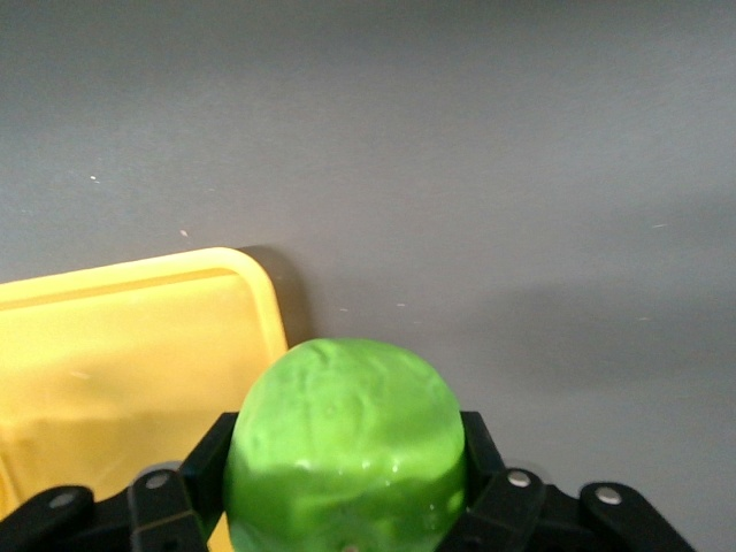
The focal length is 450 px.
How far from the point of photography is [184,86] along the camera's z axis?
30.9 centimetres

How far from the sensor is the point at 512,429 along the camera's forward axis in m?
0.329

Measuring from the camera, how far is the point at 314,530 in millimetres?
112

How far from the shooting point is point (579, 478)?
0.331m

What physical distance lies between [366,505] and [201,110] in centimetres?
28.9

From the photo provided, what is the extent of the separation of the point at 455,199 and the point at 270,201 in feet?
0.426

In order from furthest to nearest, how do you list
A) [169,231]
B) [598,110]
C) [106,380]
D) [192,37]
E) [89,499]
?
1. [106,380]
2. [169,231]
3. [192,37]
4. [598,110]
5. [89,499]

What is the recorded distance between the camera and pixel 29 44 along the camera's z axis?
31.8 cm

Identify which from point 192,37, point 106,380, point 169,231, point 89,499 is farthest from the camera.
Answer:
point 106,380

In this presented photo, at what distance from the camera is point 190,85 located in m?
0.308

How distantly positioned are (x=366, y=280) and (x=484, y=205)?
0.097 metres

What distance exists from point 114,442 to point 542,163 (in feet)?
1.333

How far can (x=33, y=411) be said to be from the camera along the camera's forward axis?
384mm

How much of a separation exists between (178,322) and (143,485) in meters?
0.257

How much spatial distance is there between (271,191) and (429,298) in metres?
0.135

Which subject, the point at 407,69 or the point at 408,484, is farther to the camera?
the point at 407,69

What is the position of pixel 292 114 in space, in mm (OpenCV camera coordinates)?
(-53, -111, 303)

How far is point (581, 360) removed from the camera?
312 millimetres

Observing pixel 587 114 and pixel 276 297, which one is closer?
pixel 587 114

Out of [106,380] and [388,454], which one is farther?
[106,380]

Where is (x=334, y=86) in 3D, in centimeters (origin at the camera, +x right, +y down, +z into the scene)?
(-2.5, -12.7, 29.5)

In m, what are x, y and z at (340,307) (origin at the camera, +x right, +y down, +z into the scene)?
(-0.022, 0.022, 0.327)

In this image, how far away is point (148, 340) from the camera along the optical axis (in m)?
0.355
